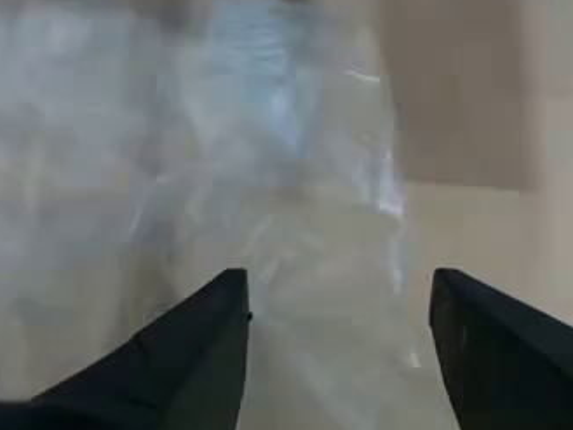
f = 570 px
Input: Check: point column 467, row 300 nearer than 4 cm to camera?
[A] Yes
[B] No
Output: B
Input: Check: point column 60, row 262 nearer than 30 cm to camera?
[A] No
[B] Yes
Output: B
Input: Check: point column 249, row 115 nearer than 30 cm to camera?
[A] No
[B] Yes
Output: B
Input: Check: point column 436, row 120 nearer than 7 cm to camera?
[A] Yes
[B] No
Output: B
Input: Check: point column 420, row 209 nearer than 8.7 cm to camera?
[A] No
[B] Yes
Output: A
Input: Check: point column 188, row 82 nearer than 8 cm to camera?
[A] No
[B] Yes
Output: A
